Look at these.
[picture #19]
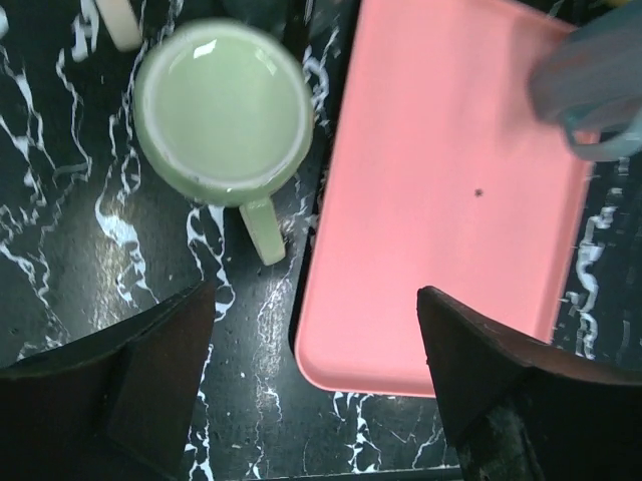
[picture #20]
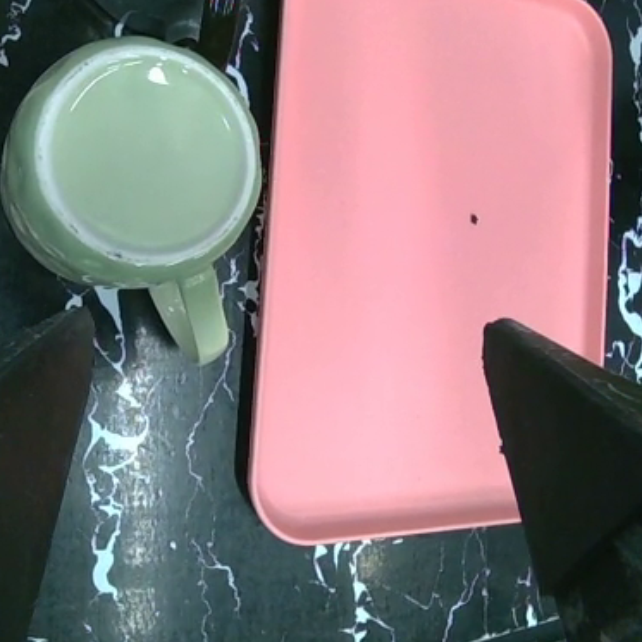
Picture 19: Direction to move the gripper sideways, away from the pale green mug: right.
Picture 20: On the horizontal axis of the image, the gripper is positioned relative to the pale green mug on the right.
